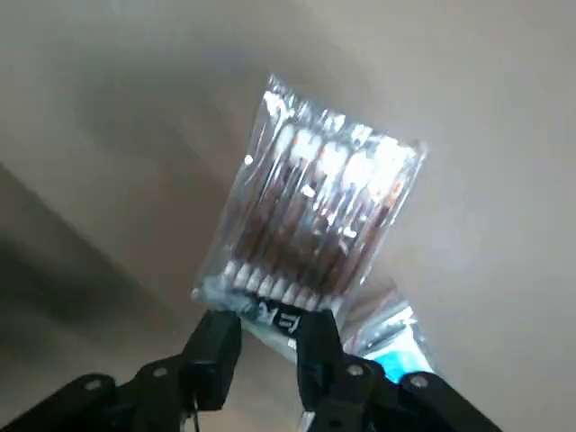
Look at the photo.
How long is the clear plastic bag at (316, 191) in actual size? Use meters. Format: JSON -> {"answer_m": 0.108}
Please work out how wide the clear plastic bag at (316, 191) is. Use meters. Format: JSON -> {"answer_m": 0.072}
